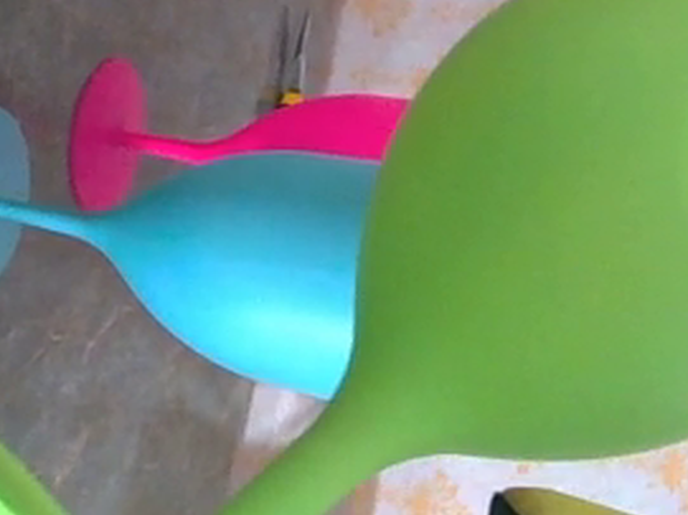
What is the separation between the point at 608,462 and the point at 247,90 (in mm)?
423

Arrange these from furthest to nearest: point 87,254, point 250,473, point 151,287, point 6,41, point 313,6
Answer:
point 250,473 → point 313,6 → point 87,254 → point 6,41 → point 151,287

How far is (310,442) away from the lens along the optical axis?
0.129 metres

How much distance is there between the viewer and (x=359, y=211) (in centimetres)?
29.7

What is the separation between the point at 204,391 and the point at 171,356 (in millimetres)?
88

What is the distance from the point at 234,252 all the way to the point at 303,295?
0.026 m

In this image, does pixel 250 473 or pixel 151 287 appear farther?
pixel 250 473

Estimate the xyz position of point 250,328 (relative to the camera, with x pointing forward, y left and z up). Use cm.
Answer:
(30.6, 2.9, -2.1)

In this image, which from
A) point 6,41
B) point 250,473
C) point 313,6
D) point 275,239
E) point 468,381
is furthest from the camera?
point 250,473

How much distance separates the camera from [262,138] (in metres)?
0.430

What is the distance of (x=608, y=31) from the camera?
0.481 ft

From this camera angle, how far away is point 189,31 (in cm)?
54.3

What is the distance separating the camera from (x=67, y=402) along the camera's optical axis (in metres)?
0.478

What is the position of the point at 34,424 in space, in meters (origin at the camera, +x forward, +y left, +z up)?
(0.448, 0.141, -0.076)

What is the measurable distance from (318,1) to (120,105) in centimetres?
37.8

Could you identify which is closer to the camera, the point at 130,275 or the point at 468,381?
the point at 468,381

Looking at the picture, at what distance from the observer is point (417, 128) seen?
153 millimetres

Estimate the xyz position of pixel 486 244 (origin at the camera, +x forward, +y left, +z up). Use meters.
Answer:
(0.139, -0.019, 0.002)

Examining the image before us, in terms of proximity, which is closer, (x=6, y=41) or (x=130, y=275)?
(x=130, y=275)

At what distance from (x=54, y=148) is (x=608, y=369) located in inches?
12.74

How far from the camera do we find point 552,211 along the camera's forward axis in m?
0.139

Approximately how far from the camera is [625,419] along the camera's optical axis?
0.478ft
